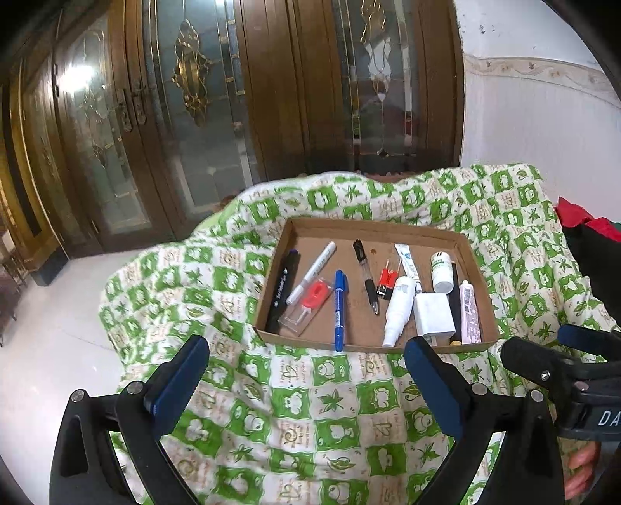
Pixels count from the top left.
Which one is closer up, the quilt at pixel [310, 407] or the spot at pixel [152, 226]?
The quilt at pixel [310, 407].
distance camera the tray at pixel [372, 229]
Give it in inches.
About 15 inches.
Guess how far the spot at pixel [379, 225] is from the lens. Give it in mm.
About 369 millimeters.
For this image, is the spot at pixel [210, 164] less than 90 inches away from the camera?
Yes.
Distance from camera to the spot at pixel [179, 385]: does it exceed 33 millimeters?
Yes.
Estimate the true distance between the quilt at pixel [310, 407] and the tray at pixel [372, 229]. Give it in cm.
About 28 centimeters.
